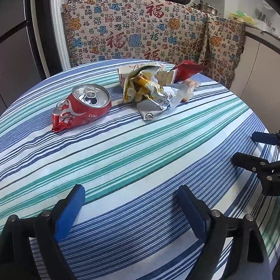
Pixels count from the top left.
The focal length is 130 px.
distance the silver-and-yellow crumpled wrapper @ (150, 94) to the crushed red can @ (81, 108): 9.1 centimeters
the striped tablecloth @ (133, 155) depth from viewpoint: 14.0 centimeters
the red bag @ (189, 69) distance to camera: 18.3 centimeters
